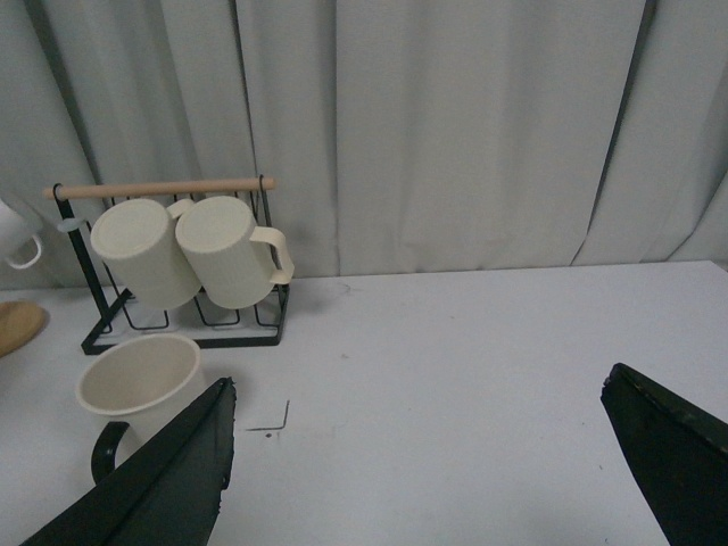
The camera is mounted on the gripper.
Quick sanity check: the spot at <435, 96> more than 0.9 m out from the camera? True or false? False.
What distance is the cup located at <135, 381> from the camera at (m)? Tell me briefly. Looks like 0.407 m.
How far off is the spot at <102, 72> from whoever took this picture (m)? Answer in a sentence. I'd estimate 0.467 m.
